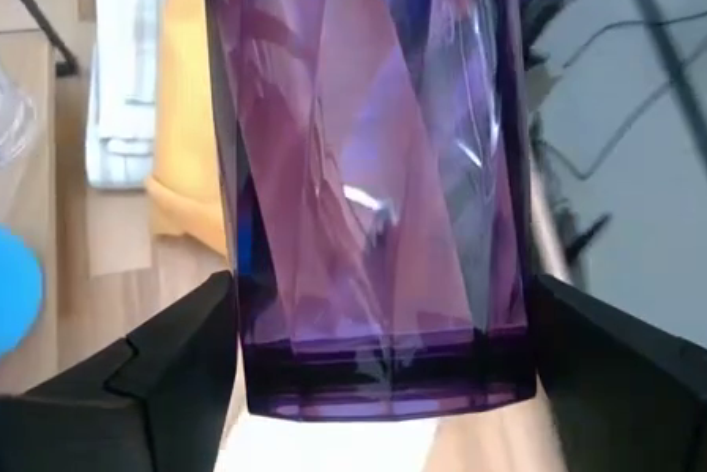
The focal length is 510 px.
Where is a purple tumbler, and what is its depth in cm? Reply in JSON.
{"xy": [363, 24], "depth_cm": 8.6}
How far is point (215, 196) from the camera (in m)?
0.33
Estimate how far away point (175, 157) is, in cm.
33.8
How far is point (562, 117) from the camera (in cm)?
143.9
